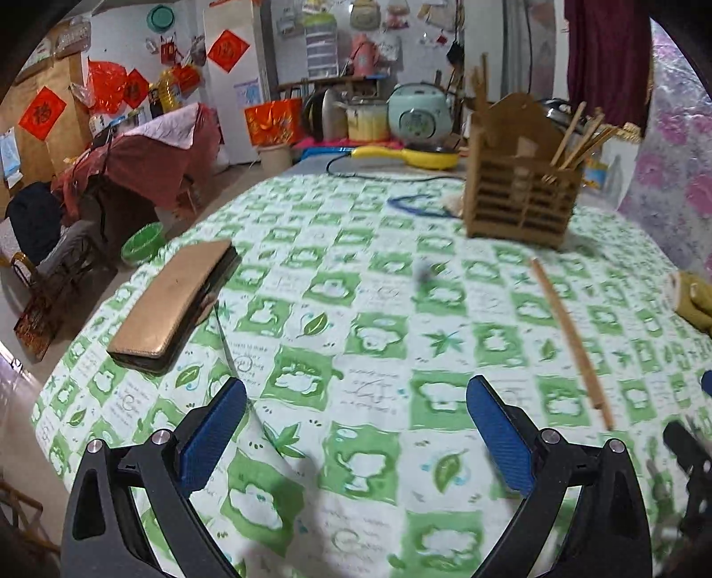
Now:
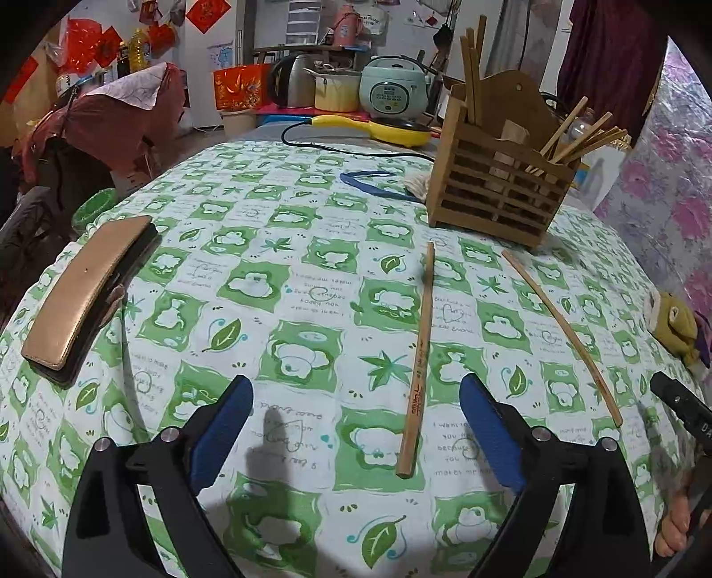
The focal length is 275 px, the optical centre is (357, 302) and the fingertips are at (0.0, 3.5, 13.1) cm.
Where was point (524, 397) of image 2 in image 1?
[555, 361]
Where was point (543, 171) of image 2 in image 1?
[555, 178]
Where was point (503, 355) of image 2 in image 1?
[534, 330]
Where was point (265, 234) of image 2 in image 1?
[334, 251]
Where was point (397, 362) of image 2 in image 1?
[451, 336]
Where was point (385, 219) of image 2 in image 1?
[430, 234]
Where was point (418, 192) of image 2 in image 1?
[455, 210]
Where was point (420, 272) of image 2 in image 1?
[463, 273]
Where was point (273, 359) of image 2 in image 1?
[356, 338]
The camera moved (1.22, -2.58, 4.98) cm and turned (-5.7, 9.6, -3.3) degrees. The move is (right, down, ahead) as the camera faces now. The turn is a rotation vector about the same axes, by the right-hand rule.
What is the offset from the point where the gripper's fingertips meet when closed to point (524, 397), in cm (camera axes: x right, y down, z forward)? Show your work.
Same point in image 1: (555, 361)
Lens distortion: noticeable, but triangulation still works here
Without the rotation = (555, 361) rotated by (5.7, -9.6, 3.3) degrees = (487, 337)
Disparity in y = 337 - 397 = -60 px
Pixels from centre = 337 - 302 = 35 px
Depth = (focal length * move down - pixels from centre * move ahead) / disparity = (275 * (-2.58) - 35 * 4.98) / (-60) = (-709.5 - 174.3) / (-60) = -883.8 / (-60) = 14.7 cm
Right of the camera ~ 10.9 cm
Down from the camera ~ 6.2 cm
From the fingertips = (right, down, depth) - fingertips = (10.9, 6.2, 14.7) - (0.0, 3.5, 13.1) = (10.9, 2.7, 1.6) cm
Would the fingertips close on that exact spot? no
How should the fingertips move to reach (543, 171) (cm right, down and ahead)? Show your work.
Same point in image 1: (555, 178)
Lens distortion: too large to triangulate
Depth by eye ~ 20.7 cm
Right of the camera ~ 18.8 cm
Down from the camera ~ -13.3 cm
From the fingertips = (right, down, depth) - fingertips = (18.8, -13.3, 20.7) - (0.0, 3.5, 13.1) = (18.8, -16.8, 7.6) cm
Would the fingertips close on that exact spot? no
